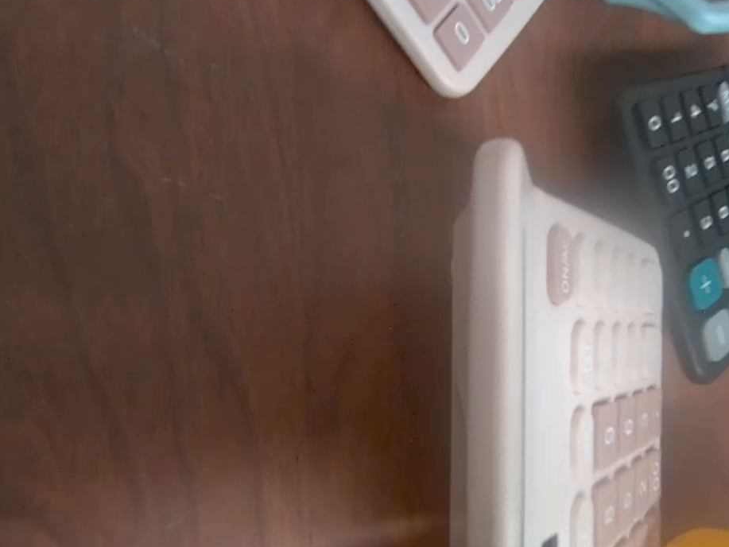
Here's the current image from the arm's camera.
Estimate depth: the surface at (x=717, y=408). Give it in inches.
Approximately 9.5 inches.
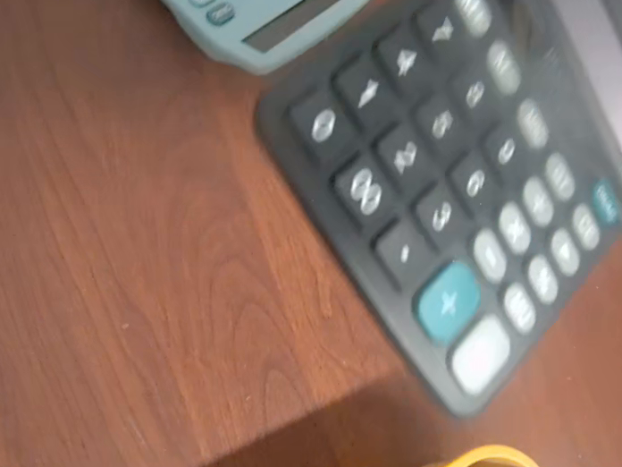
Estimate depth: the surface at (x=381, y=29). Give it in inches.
Approximately 7.0 inches.
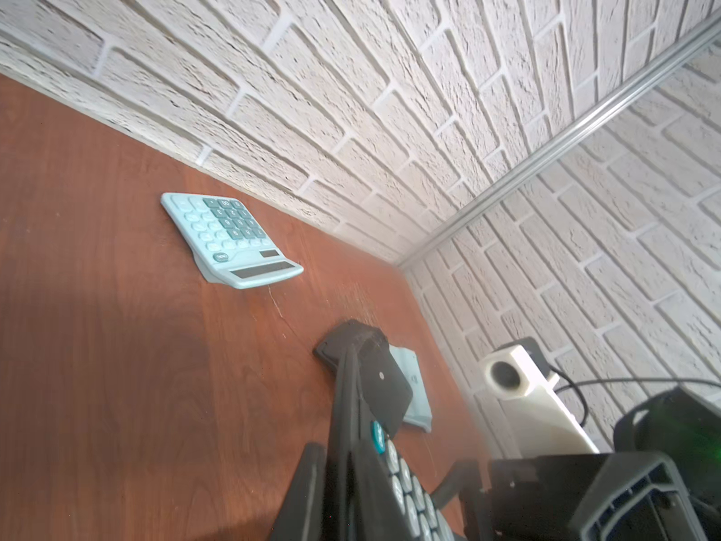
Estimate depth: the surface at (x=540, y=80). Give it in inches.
Approximately 22.7 inches.
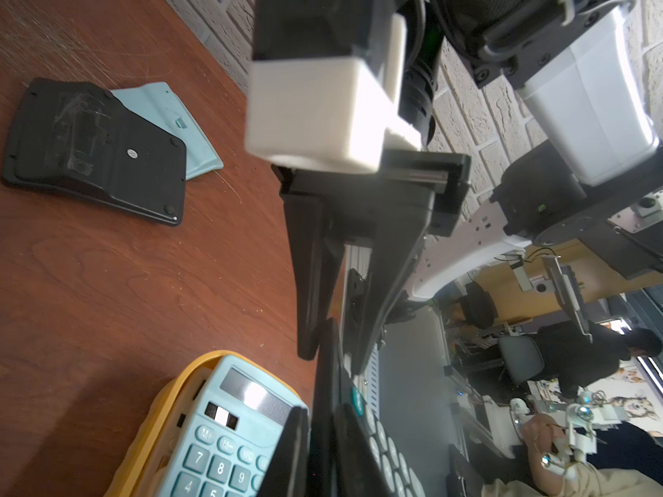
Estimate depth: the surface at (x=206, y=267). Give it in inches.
Approximately 13.8 inches.
